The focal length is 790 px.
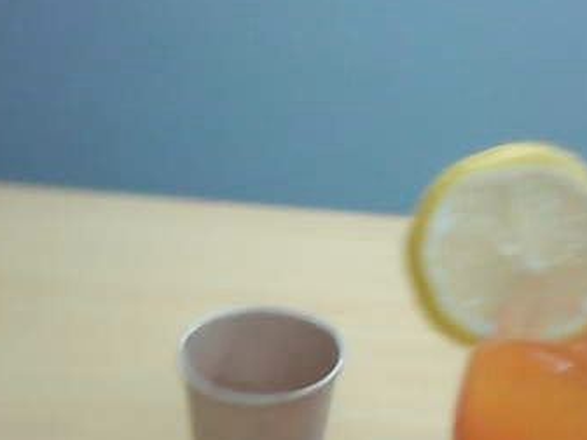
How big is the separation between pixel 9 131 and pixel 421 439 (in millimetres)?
494

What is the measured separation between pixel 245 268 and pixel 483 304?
0.454 metres

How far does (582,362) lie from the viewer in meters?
0.180

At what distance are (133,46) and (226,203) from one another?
16.2 centimetres

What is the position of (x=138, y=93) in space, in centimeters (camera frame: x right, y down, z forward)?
(-13.7, -11.2, 72.2)

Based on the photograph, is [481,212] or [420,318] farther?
[420,318]

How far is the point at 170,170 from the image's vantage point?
2.457 feet

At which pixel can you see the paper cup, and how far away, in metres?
[261,416], 0.322 metres

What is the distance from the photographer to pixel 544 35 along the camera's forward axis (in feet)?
2.210

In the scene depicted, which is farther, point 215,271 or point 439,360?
point 215,271

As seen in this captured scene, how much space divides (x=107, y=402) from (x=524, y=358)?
33.1 centimetres

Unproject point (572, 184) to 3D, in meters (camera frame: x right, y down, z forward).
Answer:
(0.067, -0.009, 0.189)

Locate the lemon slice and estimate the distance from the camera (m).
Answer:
(517, 243), 0.188 m

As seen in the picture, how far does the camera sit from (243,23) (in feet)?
2.265

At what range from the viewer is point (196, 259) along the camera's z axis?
644 millimetres

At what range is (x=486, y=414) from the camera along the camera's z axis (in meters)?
0.195

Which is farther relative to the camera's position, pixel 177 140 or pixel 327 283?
pixel 177 140

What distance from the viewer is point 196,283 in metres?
0.606

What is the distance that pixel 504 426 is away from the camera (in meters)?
0.190
